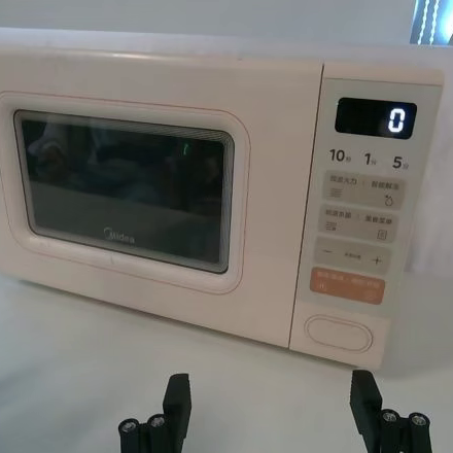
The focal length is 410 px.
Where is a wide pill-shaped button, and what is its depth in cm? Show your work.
Position in the image: (339, 333)
Endpoints: (305, 325), (372, 341)
Span in the image = sqrt((372 - 305)**2 + (341 - 325)**2) = 69 px
Physical span ~ 5.8 cm
Distance from the camera = focal length * physical span / span in the image = 410 * 5.8 / 69 = 34.5 cm
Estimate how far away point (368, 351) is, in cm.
34.7
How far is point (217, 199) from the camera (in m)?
0.347
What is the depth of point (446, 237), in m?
0.626
